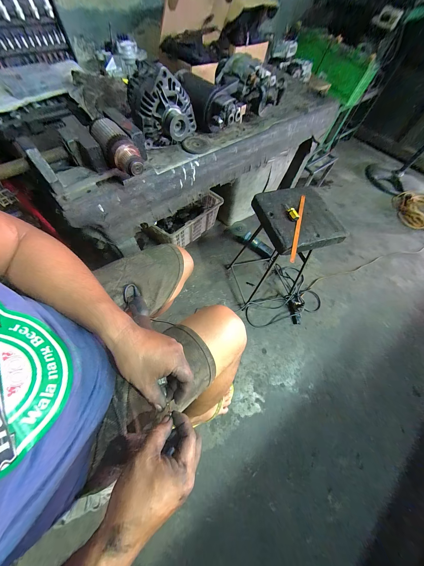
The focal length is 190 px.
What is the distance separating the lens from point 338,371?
85.2 cm

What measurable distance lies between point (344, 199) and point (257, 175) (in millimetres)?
915

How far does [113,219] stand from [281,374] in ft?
2.89

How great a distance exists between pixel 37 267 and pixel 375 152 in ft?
8.40

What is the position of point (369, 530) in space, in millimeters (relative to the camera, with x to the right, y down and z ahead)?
(551, 863, 665)

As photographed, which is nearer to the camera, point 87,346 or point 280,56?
point 87,346

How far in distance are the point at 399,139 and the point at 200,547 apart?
2.87 metres

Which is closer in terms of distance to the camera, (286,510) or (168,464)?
(168,464)

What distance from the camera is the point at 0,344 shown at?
22.0 cm

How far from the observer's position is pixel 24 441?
0.20 metres

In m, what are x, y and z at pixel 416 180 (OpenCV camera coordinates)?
(1.641, -0.823, 1.526)

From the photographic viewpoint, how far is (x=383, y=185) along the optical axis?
1.49 meters

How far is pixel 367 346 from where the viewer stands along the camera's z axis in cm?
90.7

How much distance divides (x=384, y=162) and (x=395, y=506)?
2233mm

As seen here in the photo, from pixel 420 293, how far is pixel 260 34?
5.148 feet

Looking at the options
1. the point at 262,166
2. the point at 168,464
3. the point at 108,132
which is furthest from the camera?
the point at 262,166

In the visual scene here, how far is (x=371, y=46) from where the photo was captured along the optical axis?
1.10 meters

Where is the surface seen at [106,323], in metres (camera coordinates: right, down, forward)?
(-0.159, 0.060, 0.285)

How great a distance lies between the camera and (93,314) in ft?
0.95

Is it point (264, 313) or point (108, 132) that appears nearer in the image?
point (108, 132)

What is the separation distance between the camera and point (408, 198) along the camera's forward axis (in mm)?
1452

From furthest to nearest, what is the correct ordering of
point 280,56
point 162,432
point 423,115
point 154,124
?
point 423,115 → point 280,56 → point 154,124 → point 162,432

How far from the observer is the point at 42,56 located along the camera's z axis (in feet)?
2.09
